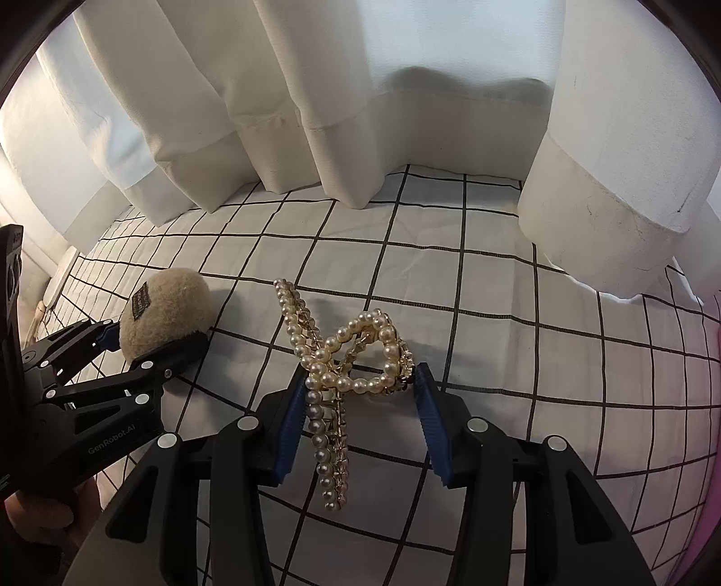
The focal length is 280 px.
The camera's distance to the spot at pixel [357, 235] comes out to 0.177 m.
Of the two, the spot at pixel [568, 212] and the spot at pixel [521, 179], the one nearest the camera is the spot at pixel [568, 212].
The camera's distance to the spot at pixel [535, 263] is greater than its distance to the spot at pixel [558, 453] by 0.087 m.
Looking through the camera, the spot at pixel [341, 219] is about 0.188 m away.
